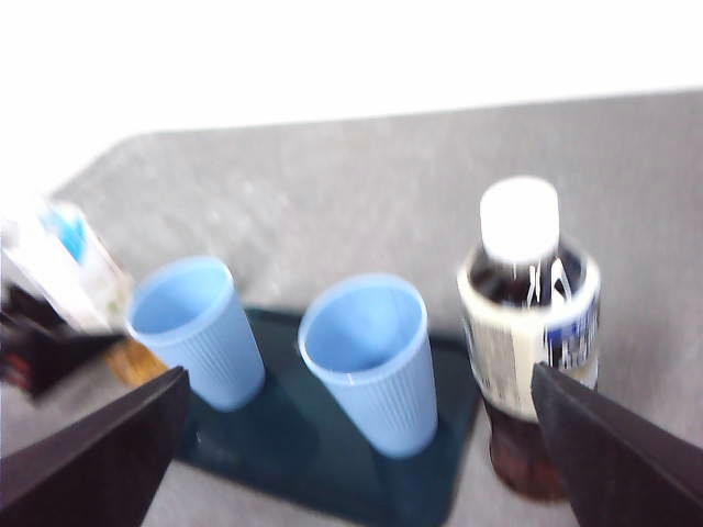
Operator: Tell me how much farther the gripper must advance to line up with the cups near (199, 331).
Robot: 20.6 centimetres
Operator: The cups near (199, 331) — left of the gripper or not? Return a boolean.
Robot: True
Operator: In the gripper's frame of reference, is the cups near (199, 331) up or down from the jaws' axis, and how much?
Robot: 10.1 centimetres down
